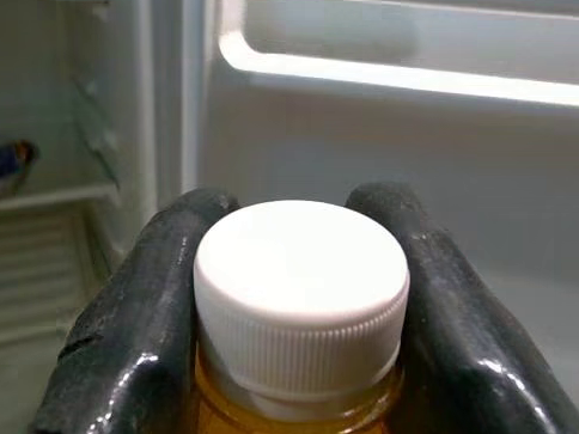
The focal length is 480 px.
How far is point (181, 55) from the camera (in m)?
0.210
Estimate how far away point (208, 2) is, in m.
0.203
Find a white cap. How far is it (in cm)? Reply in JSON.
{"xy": [302, 281], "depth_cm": 6.1}
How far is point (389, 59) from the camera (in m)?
0.243
